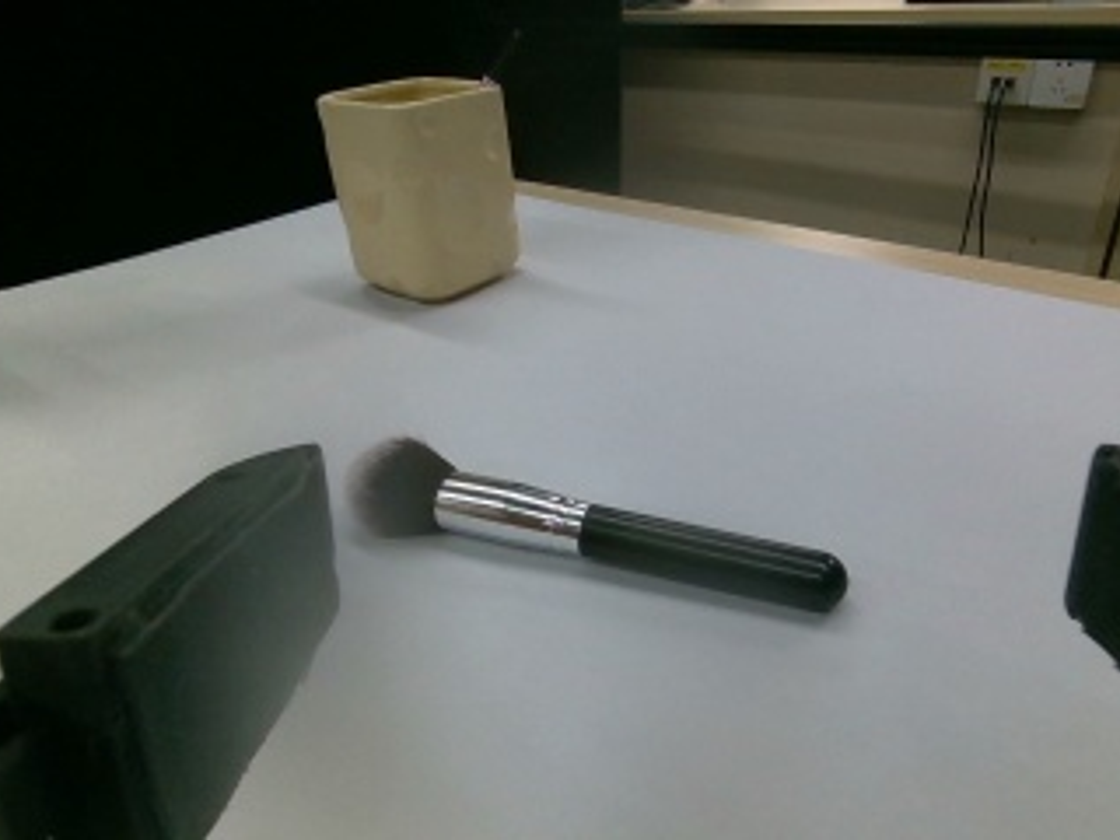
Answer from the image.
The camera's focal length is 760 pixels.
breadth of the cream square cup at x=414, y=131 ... 9.8 cm
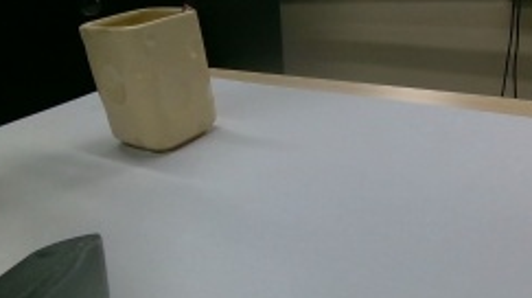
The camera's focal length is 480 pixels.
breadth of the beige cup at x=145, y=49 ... 9.6 cm
